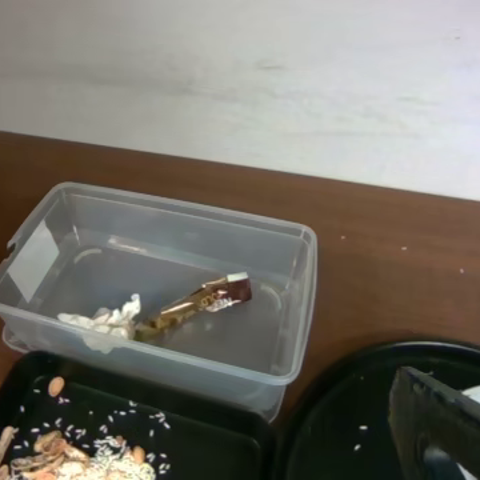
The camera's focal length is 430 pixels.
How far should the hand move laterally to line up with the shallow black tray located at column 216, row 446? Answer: Something like 32mm to the right.
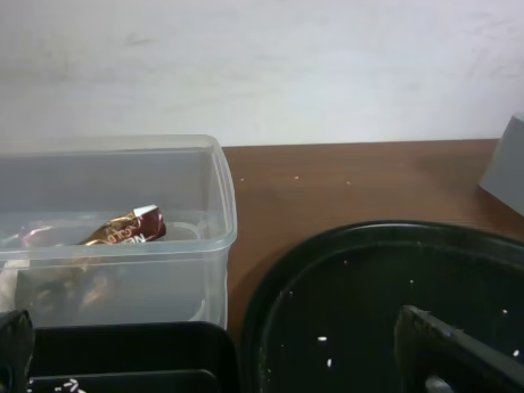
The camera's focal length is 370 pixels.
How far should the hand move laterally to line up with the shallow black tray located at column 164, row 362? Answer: Something like 37mm to the left.
